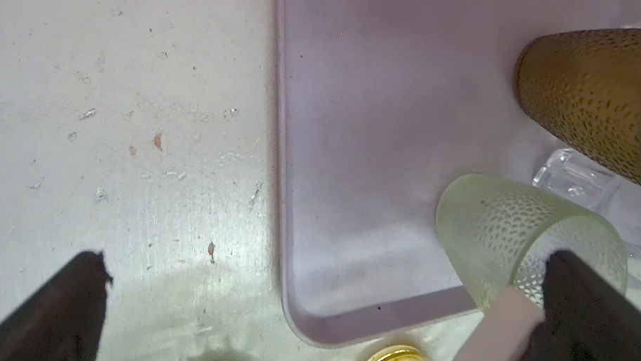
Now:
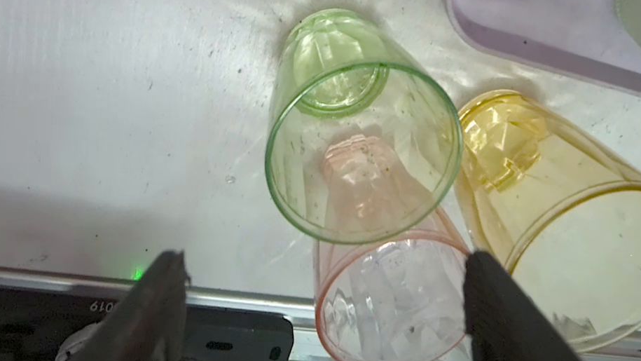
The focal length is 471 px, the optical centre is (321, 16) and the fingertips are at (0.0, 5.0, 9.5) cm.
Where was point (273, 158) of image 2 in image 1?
out of view
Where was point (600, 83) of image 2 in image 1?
[452, 316]
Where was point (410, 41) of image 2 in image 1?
[279, 357]
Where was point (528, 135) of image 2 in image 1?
out of view
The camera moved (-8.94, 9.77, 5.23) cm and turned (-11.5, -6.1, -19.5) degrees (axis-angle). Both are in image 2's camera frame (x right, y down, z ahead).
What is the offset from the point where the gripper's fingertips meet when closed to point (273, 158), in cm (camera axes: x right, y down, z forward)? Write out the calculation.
In image 1: out of view, so can't triangulate
Depth ≈ 18.5 cm
Right of the camera ≈ -1.9 cm
Down from the camera ≈ 5.2 cm
Offset = (right, down, depth) − fingertips = (-1.9, 5.2, 18.5) − (0.0, 5.0, 9.5) = (-1.9, 0.2, 9.0) cm
Between the fingers? no
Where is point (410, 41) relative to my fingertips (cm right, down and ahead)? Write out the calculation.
In image 1: (279, 357)
Lens distortion: small, but non-square pixels can throw off triangulation
Depth ≈ 24.3 cm
Right of the camera = (x − centre x) × depth / focal length = (410 − 321) × 24.3 / 471 = 4.6 cm
Down from the camera = (y − centre y) × depth / focal length = (41 − 16) × 24.3 / 471 = 1.3 cm
Offset = (right, down, depth) − fingertips = (4.6, 1.3, 24.3) − (0.0, 5.0, 9.5) = (4.6, -3.7, 14.8) cm
Between the fingers? no
